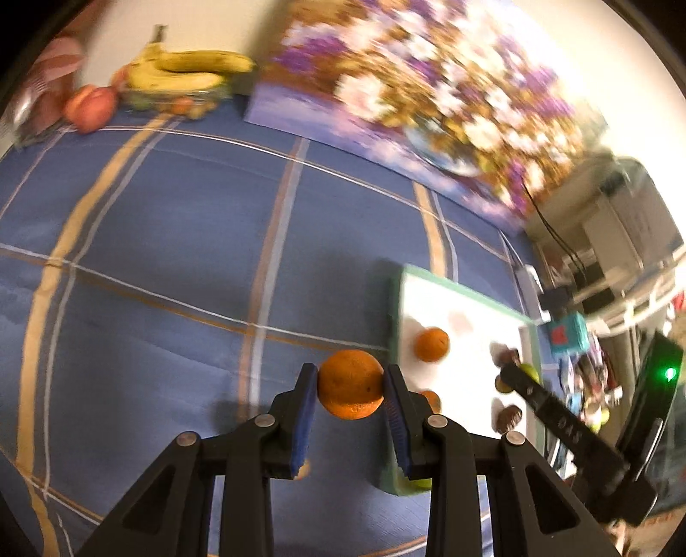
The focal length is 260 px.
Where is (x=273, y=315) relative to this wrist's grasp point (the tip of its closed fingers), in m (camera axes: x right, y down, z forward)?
(-0.063, -0.022, 0.090)

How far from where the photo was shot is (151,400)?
149 mm

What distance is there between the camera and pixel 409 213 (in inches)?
13.90

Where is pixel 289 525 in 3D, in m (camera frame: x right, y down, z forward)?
(-0.047, 0.182, 0.153)

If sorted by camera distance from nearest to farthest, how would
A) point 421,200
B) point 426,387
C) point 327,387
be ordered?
point 327,387, point 426,387, point 421,200

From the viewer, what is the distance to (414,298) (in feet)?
0.970

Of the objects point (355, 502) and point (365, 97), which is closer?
point (355, 502)

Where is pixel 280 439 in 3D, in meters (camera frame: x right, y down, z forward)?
(-0.020, 0.042, 0.070)

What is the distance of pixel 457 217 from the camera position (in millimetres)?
419

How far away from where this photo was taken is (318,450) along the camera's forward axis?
0.628 feet

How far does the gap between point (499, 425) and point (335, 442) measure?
0.224 meters

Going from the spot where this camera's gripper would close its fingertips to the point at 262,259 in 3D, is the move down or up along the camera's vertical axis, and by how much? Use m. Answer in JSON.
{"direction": "up", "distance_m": 0.074}

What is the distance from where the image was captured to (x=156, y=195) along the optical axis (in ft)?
0.671

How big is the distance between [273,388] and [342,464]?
89 mm

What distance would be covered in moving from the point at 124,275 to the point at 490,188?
55.6cm

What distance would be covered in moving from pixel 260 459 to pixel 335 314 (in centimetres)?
19.2

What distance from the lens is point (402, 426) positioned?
7.6cm

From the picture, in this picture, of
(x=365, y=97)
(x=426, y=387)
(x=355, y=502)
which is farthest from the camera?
(x=365, y=97)

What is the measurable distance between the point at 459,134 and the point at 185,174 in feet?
1.286

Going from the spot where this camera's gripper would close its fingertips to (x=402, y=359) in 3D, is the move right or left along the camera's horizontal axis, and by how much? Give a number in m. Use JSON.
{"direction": "right", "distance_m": 0.056}

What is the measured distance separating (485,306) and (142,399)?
0.403 meters

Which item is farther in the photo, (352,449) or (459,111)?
(459,111)

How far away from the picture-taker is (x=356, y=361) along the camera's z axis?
0.120 metres

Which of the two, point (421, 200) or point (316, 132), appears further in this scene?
point (421, 200)

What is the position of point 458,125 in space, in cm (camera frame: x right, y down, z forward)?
(17.4, -27.4, 31.5)

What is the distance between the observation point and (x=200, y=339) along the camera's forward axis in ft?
0.609

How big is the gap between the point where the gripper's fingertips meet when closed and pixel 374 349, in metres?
0.124
